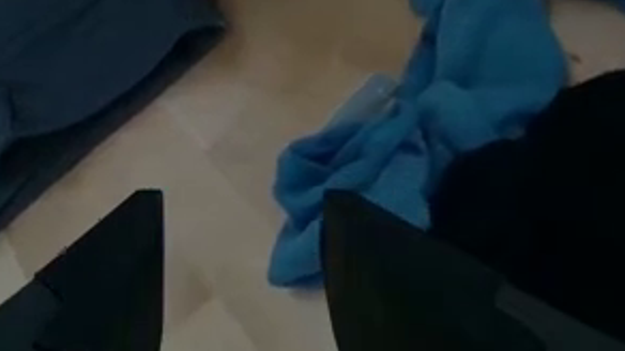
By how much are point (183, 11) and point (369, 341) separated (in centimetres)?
33.8

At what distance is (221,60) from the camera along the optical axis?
40.6 centimetres

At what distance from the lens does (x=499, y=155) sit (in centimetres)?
30.3

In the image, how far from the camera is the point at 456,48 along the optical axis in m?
0.322

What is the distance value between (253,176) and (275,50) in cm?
7.6

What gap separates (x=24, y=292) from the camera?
0.068 m

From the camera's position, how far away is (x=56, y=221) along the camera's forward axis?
1.347ft

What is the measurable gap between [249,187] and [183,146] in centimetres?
5.3

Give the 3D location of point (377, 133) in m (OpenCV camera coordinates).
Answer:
(0.026, -0.018, 0.302)

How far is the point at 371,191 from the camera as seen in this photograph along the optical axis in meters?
0.286

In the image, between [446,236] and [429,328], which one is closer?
[429,328]

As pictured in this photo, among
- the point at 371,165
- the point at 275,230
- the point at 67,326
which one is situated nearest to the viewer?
the point at 67,326

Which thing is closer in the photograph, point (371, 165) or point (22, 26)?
point (371, 165)

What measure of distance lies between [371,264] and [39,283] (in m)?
0.039

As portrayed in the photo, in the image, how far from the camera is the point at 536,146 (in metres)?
0.299

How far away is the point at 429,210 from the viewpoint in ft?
1.000

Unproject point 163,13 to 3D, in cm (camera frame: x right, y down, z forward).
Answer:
(-8.9, -9.7, 40.3)

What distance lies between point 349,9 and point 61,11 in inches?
7.72

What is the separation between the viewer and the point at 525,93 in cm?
30.9

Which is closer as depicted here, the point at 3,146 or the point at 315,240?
the point at 315,240

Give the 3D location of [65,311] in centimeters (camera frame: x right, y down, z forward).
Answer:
(-2.3, 1.3, 6.4)

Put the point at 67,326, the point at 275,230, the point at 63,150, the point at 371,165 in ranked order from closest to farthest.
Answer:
the point at 67,326
the point at 371,165
the point at 275,230
the point at 63,150

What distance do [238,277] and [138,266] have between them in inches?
10.85
